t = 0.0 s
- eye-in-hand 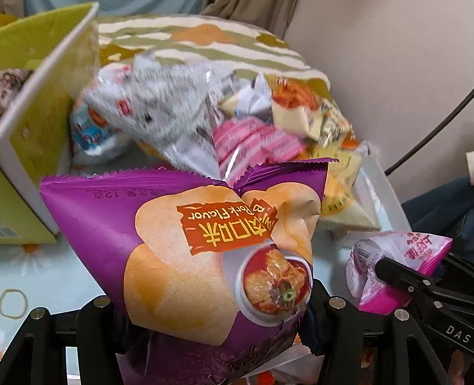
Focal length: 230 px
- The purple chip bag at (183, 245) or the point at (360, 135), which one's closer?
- The purple chip bag at (183, 245) is nearer.
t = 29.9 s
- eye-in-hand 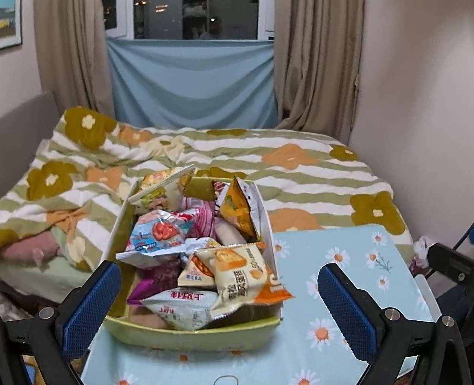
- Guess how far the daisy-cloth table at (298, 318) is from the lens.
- Estimated at 365mm.
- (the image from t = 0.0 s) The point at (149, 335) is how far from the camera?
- It's 67mm away.
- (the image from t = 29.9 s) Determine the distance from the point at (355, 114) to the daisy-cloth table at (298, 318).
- About 1526mm, straight-line.
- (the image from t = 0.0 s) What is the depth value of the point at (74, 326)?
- The camera is 58mm from the point at (74, 326).
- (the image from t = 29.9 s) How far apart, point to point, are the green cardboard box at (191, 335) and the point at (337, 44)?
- I get 1667mm.
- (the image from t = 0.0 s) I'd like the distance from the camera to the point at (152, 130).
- I'd say 144mm.
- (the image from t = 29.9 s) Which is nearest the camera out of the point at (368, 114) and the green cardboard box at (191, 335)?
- It looks like the green cardboard box at (191, 335) is nearer.
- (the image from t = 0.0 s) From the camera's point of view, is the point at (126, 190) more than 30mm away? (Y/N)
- Y
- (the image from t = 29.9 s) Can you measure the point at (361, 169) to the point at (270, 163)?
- About 506mm apart.
